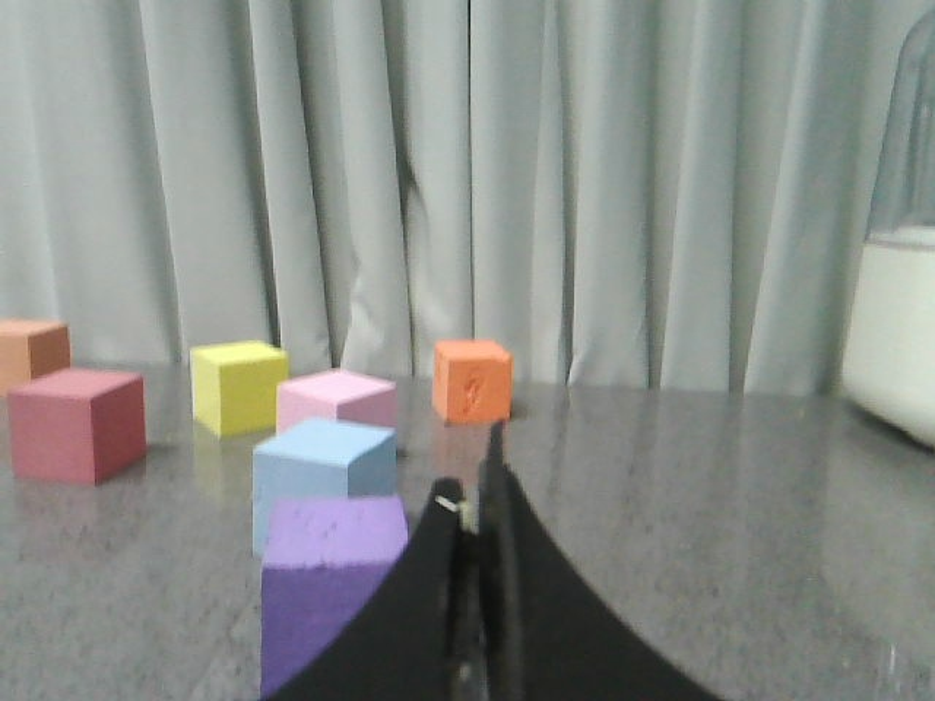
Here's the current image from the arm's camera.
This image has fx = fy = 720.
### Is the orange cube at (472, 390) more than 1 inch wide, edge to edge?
Yes.

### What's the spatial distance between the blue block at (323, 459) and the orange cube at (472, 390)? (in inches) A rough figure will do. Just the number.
11

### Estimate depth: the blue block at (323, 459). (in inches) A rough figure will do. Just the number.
15

